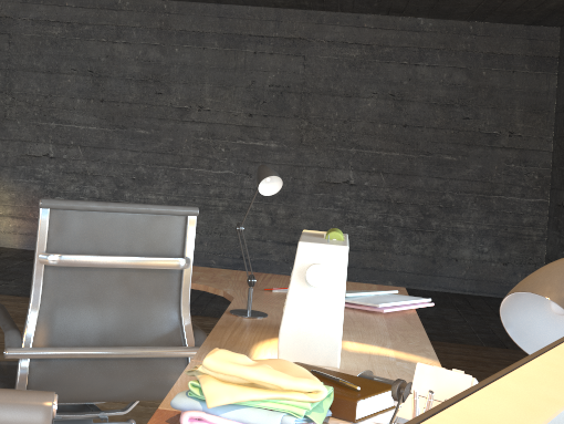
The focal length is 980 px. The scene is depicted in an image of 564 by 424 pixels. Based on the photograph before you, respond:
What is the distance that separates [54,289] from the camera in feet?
8.43

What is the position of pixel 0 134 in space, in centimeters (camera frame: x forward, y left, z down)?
(971, 284, -77)

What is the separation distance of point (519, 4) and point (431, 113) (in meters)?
1.62

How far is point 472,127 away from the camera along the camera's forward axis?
9432 millimetres

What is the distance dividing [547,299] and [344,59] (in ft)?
28.9

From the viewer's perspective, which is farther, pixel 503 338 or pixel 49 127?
pixel 49 127

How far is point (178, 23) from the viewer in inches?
375

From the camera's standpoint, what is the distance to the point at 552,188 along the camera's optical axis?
30.5 feet

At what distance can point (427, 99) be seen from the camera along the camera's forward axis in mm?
9437

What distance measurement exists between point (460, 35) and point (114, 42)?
340cm

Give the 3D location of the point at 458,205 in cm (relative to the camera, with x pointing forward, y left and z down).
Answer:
(949, -168, -8)

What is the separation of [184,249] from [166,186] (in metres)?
6.99

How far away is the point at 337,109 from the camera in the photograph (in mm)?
9494

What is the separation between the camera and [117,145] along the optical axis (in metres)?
9.65

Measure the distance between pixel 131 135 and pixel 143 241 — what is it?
711cm

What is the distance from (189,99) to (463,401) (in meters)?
9.33

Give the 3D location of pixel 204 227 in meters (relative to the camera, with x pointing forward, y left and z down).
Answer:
(9.65, 0.77, 0.15)

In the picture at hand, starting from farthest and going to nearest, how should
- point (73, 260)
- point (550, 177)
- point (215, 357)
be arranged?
1. point (550, 177)
2. point (73, 260)
3. point (215, 357)

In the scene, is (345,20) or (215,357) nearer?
(215,357)

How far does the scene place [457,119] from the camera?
9.43 m

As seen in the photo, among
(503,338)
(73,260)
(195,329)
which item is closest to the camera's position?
(73,260)

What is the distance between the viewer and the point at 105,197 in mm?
9686
